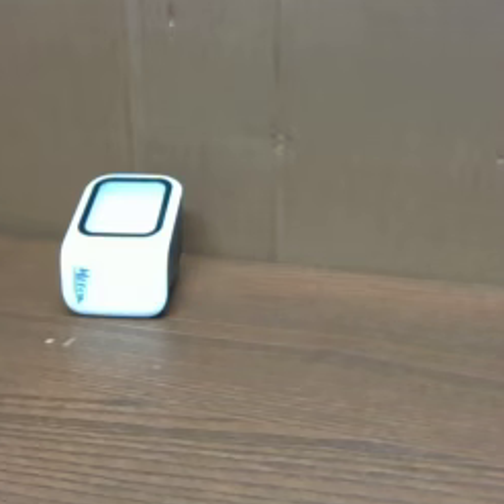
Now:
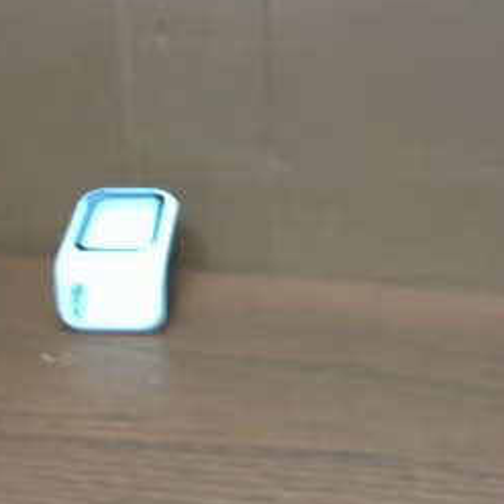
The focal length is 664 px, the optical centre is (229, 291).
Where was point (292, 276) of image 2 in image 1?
[296, 265]
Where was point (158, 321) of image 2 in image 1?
[161, 307]
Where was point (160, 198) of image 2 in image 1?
[166, 185]
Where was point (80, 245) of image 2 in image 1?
[84, 230]
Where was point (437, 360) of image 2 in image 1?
[440, 352]
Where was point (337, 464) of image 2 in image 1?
[339, 453]
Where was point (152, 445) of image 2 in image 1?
[153, 430]
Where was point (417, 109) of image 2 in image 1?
[426, 99]
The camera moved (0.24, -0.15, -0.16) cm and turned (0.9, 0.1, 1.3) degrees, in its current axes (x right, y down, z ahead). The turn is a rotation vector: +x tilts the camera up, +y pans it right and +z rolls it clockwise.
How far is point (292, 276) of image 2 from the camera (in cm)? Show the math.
Match in image 1: (296, 265)
Lens distortion: small
Corrected for the turn = (296, 265) rotated by (-0.9, -0.1, -1.3) degrees = (294, 274)
Parallax in x = 294 - 292 = 2 px, too small to triangulate
Estimated depth ≈ 65.3 cm
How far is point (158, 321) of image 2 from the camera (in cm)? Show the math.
Match in image 1: (161, 307)
Lens distortion: small
Corrected for the turn = (161, 307) rotated by (-0.9, -0.1, -1.3) degrees = (160, 319)
Parallax in x = 160 - 158 = 2 px, too small to triangulate
Estimated depth ≈ 54.7 cm
